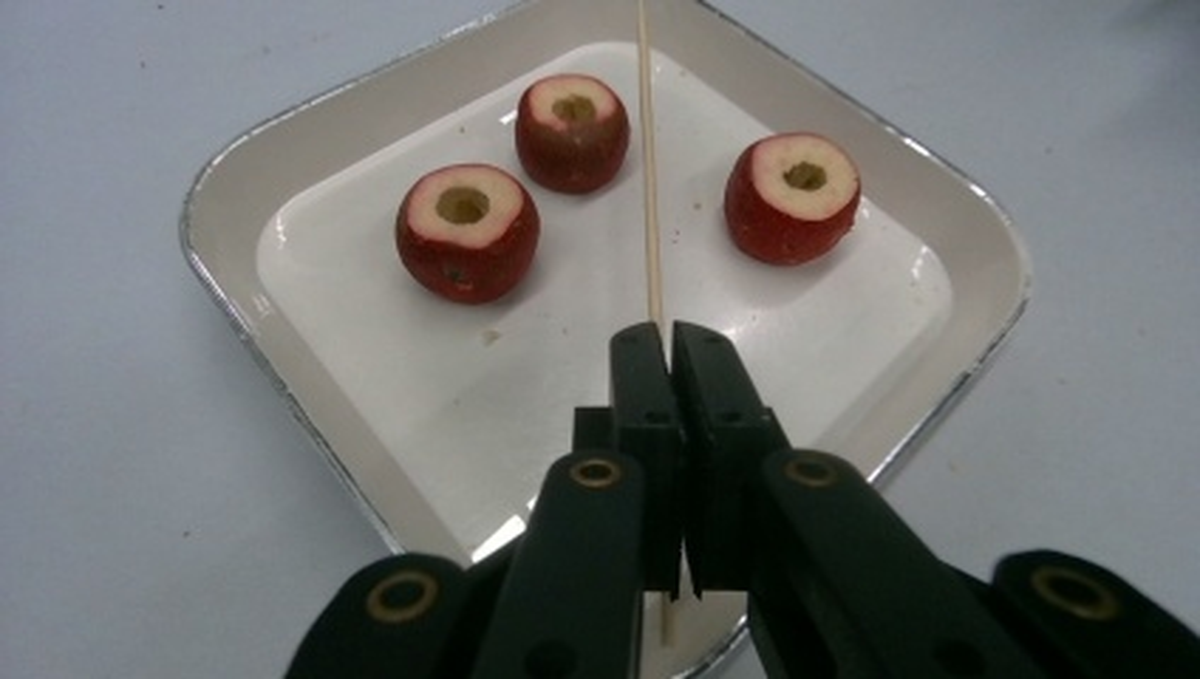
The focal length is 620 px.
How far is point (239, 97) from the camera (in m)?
0.176
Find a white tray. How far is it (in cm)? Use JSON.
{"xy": [434, 389], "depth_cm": 13.2}
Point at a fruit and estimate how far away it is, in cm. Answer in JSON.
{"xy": [468, 222], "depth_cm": 13.9}
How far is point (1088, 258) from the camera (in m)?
0.163
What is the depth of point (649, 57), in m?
0.186
